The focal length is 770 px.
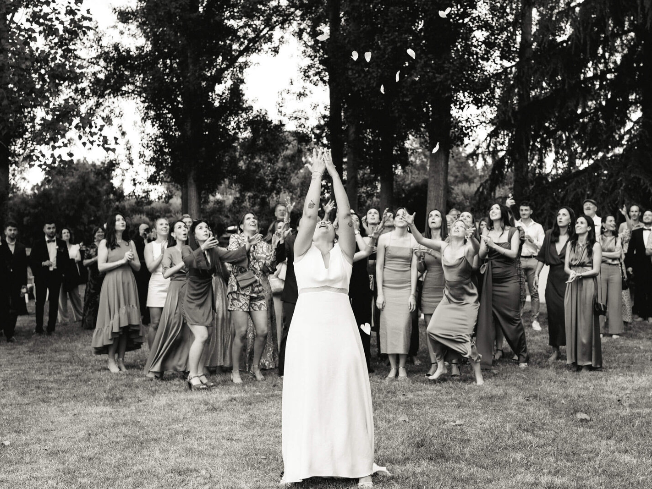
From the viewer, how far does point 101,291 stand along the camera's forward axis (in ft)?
34.2

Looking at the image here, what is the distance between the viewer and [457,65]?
63.9 feet

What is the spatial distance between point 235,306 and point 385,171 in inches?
544

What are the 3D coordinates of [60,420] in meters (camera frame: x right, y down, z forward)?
(-2.57, 1.70, 7.55)

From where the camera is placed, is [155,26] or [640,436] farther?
[155,26]

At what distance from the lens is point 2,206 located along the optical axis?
2614 centimetres

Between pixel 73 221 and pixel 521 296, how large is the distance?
28990mm

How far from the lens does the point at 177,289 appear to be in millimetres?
9919

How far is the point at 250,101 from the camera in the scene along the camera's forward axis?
26723 mm

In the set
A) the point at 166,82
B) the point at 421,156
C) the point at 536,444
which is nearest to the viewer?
the point at 536,444

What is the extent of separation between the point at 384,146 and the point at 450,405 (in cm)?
1542

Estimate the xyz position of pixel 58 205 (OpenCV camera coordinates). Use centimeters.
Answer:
(-1240, -183, 3614)

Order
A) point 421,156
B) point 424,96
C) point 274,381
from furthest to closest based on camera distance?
point 421,156
point 424,96
point 274,381

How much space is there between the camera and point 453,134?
21.2 m

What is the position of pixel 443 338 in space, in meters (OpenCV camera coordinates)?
(1.36, 1.09, 8.98)

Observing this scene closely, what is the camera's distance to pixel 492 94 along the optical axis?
67.8 feet

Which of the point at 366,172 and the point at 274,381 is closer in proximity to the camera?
the point at 274,381

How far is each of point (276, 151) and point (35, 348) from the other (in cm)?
1519

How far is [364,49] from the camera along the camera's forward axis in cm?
2111

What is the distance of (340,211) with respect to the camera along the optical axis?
18.4 ft

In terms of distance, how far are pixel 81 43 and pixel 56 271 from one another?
793 centimetres

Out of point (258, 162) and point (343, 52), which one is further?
point (258, 162)

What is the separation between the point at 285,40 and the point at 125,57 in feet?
17.0
